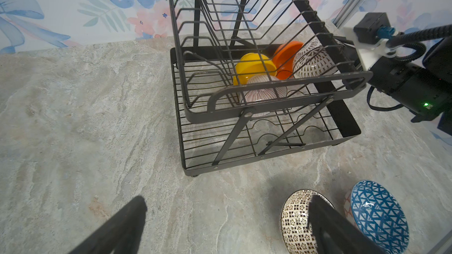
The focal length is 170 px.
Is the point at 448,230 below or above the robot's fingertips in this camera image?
Below.
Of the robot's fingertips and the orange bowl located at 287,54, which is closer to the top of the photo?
The orange bowl located at 287,54.
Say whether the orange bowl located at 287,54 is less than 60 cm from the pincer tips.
Yep.
